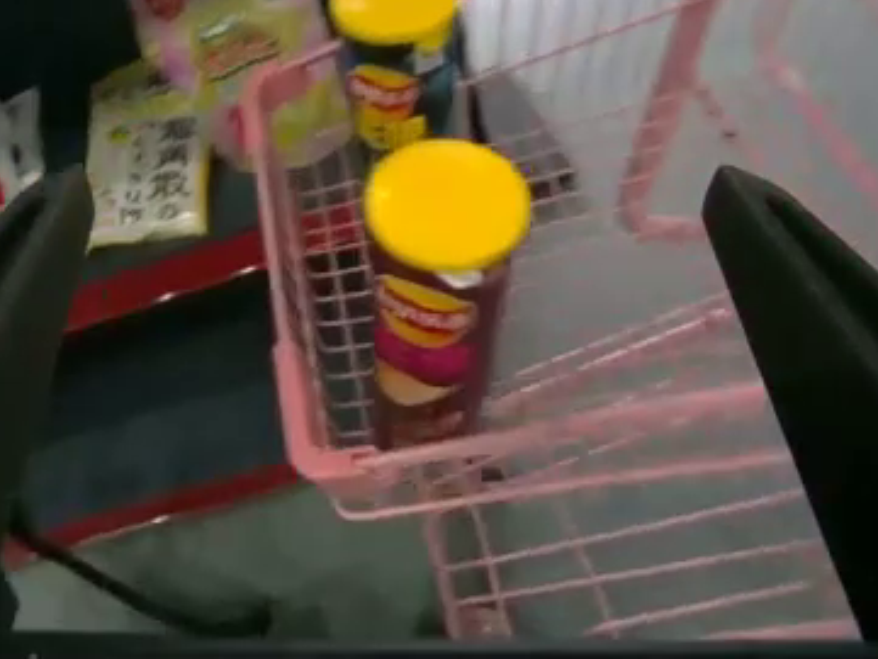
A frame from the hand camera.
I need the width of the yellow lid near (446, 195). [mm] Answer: I'd say 67 millimetres.
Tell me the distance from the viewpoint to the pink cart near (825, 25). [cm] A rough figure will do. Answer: The pink cart near (825, 25) sits about 130 centimetres away.
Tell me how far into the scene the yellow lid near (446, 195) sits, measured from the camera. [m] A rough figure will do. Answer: Around 0.33 metres.
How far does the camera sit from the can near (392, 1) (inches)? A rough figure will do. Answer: Depth: 17 inches.
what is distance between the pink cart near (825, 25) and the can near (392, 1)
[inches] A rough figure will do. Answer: Roughly 46 inches in a straight line.
